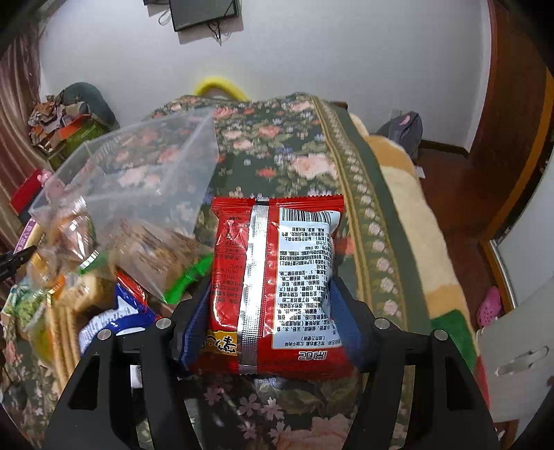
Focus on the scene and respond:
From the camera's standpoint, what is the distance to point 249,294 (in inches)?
3.91

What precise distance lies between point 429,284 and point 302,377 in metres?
0.135

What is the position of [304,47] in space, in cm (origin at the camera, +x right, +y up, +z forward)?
(19.9, 108.7, 92.0)

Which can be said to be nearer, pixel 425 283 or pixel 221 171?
pixel 425 283

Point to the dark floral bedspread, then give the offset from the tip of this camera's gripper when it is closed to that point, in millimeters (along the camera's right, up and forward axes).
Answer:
[277,145], offset (9, 165, 180)

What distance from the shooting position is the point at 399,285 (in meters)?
0.139

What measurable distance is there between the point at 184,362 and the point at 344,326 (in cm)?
6.6

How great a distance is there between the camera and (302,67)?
1028mm

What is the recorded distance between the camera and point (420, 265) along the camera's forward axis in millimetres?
154

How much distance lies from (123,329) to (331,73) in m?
1.479

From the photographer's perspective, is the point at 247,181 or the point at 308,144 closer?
the point at 247,181

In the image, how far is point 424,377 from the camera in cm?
4.8

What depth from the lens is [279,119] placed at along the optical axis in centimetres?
39.8

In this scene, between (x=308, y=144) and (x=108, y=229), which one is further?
(x=308, y=144)

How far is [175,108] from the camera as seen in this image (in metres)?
0.510

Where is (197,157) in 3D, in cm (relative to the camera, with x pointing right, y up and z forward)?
(-7.0, 7.0, 19.1)

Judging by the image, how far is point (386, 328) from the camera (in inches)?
2.66

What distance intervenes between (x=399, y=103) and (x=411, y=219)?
1501mm
